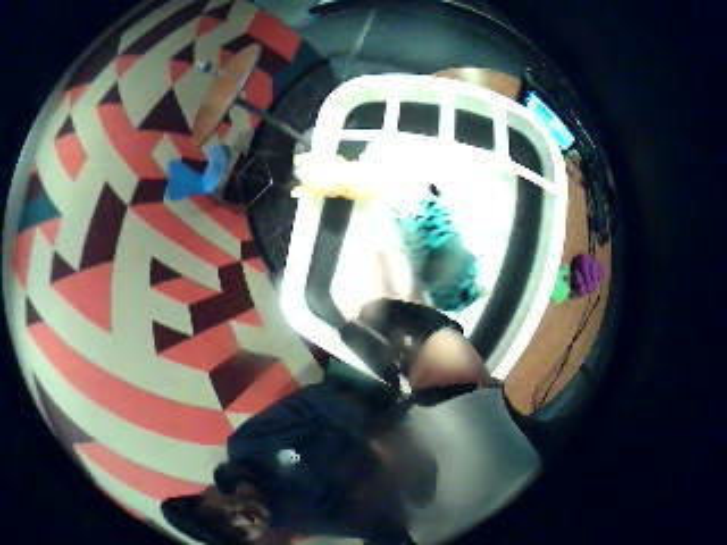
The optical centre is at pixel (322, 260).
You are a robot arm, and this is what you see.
- the spot at pixel (214, 328) camera depth: 1.051m.
- deeper of the spot at pixel (198, 359) and the spot at pixel (201, 330): The spot at pixel (201, 330).
- the spot at pixel (182, 307) distance from lens: 0.979m.
- the spot at pixel (203, 287) distance to camera: 1.199m.
- relative depth the spot at pixel (187, 353) wrt the spot at pixel (312, 196): 0.572m.
- Euclidean the spot at pixel (312, 196)–the spot at pixel (187, 353): 1.169m.
